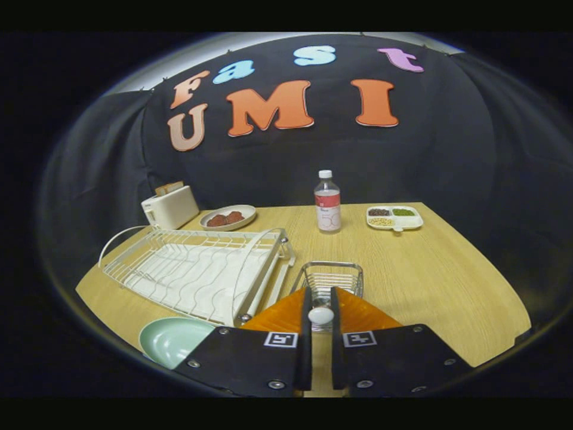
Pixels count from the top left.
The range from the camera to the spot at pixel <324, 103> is 553 mm.
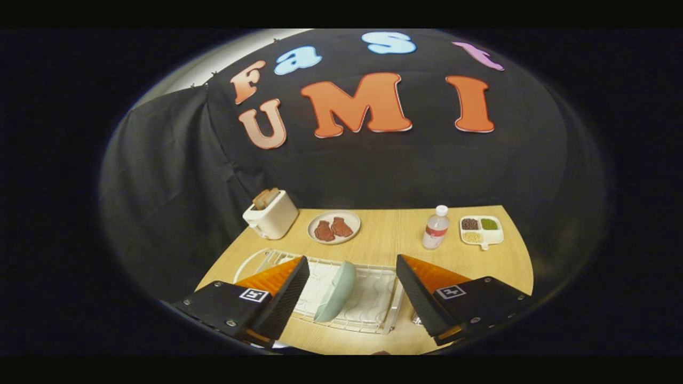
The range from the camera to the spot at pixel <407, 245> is 491 mm.
